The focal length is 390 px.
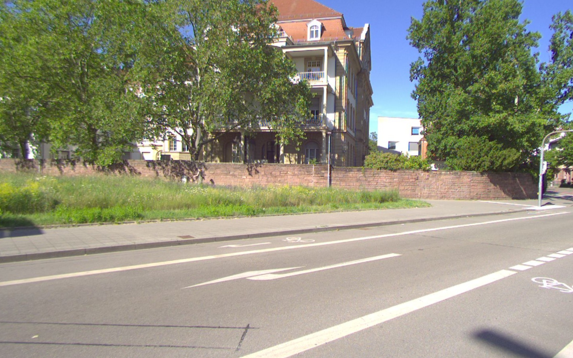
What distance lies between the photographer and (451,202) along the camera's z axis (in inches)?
1014

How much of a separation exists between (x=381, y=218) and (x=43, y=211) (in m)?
11.2

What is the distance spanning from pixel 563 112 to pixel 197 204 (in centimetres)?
3230

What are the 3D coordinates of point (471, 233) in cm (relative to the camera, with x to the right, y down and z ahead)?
(564, 159, 1193)

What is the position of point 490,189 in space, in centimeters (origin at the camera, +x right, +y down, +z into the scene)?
(1696, 82, 3249)

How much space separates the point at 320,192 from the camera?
1956 centimetres

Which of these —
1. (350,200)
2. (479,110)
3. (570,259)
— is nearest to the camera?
(570,259)

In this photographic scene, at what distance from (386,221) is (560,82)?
2623 cm

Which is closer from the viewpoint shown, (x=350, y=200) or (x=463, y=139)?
(x=350, y=200)

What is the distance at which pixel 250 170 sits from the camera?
3122cm

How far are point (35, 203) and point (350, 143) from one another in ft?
126

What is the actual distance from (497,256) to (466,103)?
2872 cm

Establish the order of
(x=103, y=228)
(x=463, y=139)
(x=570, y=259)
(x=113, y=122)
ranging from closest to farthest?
(x=570, y=259), (x=103, y=228), (x=113, y=122), (x=463, y=139)

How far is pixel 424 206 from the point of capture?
2093 centimetres

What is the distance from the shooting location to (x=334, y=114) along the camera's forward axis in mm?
42430

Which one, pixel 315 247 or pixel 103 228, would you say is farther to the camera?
pixel 103 228

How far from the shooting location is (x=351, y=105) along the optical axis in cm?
4680

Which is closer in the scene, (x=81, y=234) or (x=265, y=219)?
(x=81, y=234)

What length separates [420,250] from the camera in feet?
28.6

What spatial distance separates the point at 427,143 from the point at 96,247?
6613 centimetres

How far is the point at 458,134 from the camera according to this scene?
33.5m

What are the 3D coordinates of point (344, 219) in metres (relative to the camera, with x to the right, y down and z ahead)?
(2.10, 1.43, 14.21)

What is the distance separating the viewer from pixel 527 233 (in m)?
12.2
